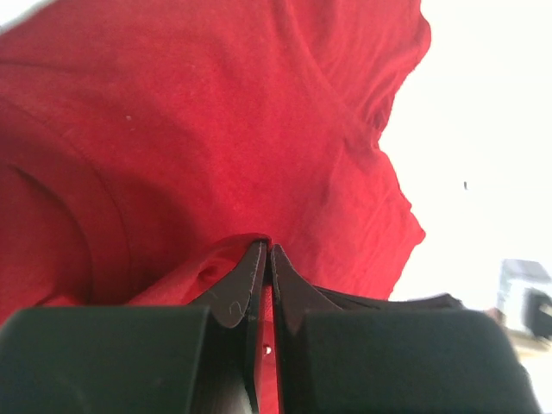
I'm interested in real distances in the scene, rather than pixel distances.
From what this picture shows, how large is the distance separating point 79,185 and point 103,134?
0.02m

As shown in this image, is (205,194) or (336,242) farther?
(336,242)

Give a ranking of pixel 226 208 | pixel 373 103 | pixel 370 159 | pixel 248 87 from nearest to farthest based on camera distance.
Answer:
pixel 248 87
pixel 226 208
pixel 373 103
pixel 370 159

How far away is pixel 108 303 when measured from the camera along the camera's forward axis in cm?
17.4

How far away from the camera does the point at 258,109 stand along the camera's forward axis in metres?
0.20

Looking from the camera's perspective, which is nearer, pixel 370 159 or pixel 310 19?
pixel 310 19

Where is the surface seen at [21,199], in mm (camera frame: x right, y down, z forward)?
(-92, -4, 124)

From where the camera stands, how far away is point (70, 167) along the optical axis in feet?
0.44

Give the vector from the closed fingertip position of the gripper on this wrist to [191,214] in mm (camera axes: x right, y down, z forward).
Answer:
(-42, -16, 42)

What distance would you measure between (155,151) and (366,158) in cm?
23.1

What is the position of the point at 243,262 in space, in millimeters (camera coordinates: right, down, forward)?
(-9, 18, 114)

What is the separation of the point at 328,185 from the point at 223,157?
0.13m

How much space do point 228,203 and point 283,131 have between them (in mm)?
60

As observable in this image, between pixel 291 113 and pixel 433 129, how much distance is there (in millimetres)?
315

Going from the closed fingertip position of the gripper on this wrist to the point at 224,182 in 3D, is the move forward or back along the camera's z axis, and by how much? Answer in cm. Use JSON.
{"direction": "forward", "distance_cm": 5.3}

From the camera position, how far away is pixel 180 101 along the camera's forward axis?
160 millimetres

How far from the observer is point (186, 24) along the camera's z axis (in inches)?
5.80

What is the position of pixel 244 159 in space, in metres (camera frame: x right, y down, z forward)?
(-0.015, -0.031, 0.207)

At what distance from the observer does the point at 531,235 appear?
2.430ft

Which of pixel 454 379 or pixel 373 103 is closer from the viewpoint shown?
pixel 454 379

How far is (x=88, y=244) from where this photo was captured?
5.96 inches

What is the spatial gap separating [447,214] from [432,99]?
426mm

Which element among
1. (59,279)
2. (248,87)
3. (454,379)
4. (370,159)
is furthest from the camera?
(370,159)

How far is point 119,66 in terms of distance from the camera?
13.4 centimetres

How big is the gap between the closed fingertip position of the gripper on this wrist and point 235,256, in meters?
0.05

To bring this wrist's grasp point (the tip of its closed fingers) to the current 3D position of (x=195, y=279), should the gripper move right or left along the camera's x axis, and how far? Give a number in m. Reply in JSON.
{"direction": "left", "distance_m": 0.040}

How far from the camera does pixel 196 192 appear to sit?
0.617ft
